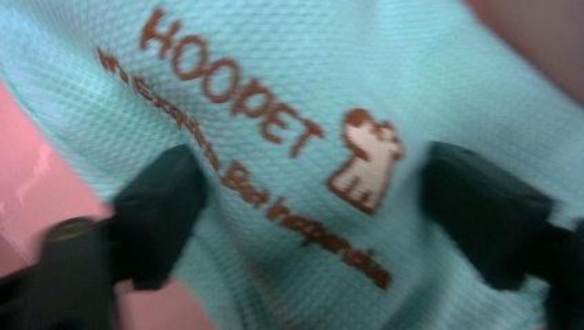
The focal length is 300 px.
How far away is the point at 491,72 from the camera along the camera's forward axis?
9.6 cm

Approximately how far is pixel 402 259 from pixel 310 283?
2.8 centimetres

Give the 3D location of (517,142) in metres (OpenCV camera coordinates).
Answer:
(0.074, -0.007, 0.097)

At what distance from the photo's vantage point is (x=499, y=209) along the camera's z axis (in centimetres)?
6.6

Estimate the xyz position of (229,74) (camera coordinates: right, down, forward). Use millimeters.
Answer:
(-15, -22, 75)

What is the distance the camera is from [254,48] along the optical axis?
0.073m

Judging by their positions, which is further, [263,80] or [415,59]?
[415,59]

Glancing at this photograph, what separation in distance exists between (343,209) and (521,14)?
9.9cm

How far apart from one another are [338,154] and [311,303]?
1.69 inches

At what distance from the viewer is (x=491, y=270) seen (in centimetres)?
6.9

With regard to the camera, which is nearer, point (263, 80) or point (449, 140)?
point (263, 80)

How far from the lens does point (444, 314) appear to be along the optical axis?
9.4 centimetres

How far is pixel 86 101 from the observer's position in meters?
0.090

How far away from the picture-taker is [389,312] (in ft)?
0.286

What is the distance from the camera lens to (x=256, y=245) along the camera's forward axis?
0.279 ft

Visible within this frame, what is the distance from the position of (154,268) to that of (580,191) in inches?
5.19
